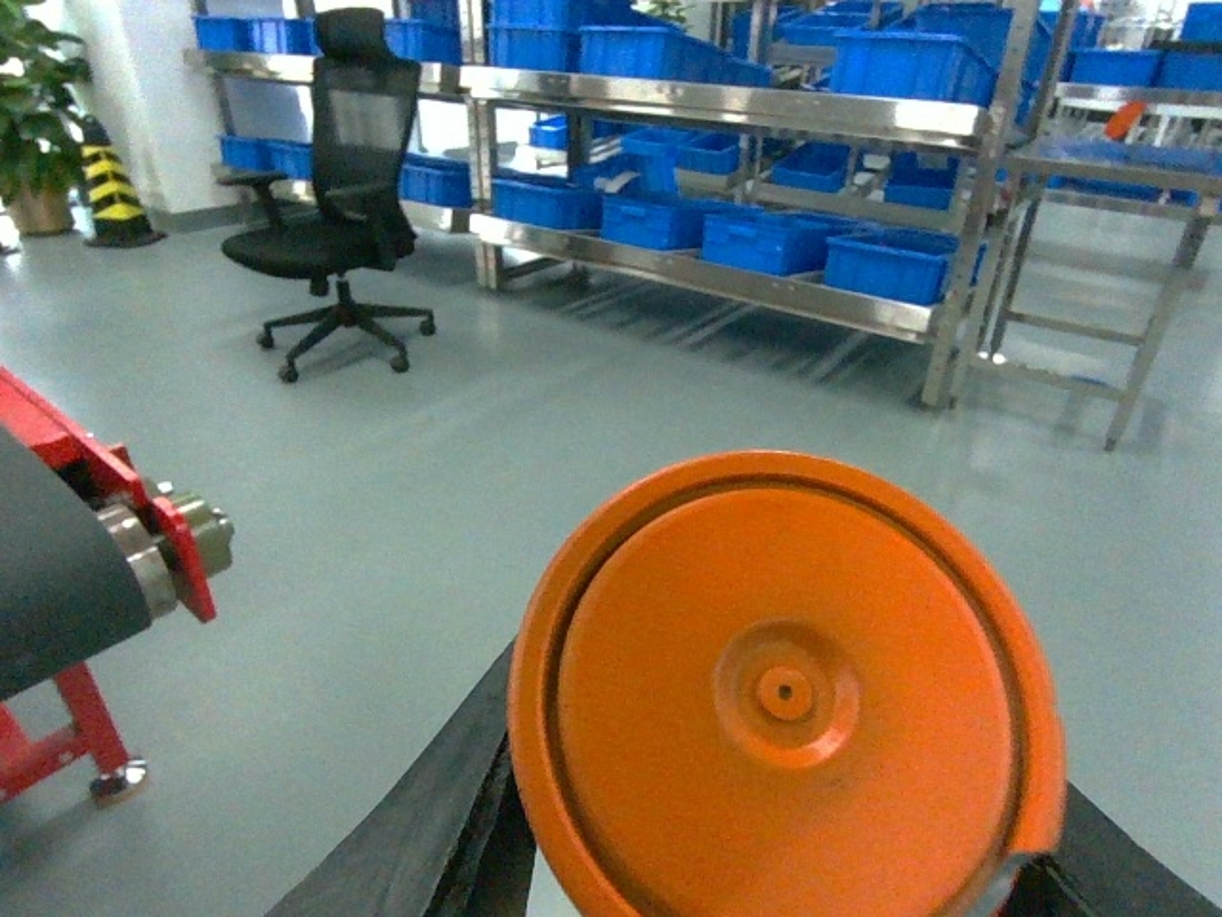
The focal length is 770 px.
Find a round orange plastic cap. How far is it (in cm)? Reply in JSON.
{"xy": [783, 711], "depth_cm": 6.6}
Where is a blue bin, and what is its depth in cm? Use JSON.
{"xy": [902, 65], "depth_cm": 201.0}
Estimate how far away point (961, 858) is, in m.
0.06
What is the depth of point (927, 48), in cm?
196.6
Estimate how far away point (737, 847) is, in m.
0.06
